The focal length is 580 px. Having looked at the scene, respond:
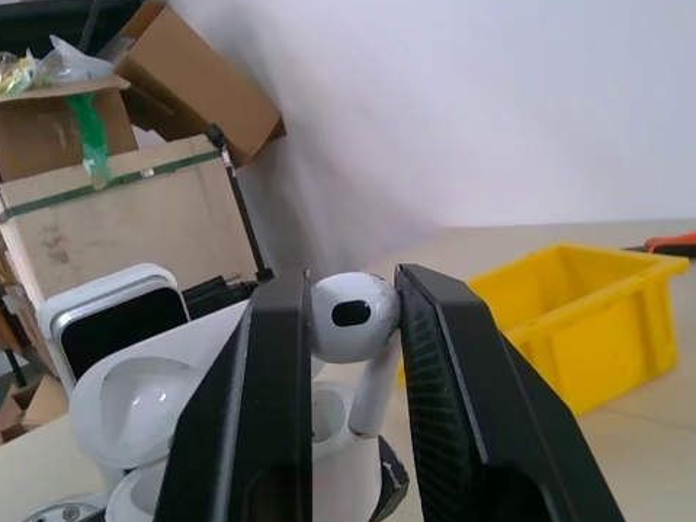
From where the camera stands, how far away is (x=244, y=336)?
72 mm

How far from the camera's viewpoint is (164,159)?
3.758ft

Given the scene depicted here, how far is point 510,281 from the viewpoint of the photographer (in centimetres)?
50.1

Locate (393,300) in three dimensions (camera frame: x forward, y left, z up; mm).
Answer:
(98, -8, -7)

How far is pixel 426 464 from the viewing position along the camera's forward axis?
0.073 meters

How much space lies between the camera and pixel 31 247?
1.011 metres

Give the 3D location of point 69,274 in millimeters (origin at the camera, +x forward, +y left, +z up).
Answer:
(1050, 523, -25)

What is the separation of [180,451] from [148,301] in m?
0.152

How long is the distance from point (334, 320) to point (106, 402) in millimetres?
59

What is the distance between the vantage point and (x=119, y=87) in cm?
108.8

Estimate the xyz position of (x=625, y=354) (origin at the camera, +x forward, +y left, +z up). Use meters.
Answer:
(0.400, -0.189, -0.064)

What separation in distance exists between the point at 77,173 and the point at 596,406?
97.5cm

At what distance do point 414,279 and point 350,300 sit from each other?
0.011 m

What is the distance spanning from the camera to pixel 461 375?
0.220 ft

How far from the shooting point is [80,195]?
41.58 inches

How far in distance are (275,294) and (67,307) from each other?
0.142 m

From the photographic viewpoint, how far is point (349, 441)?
0.366 ft

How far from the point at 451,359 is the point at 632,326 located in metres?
0.378
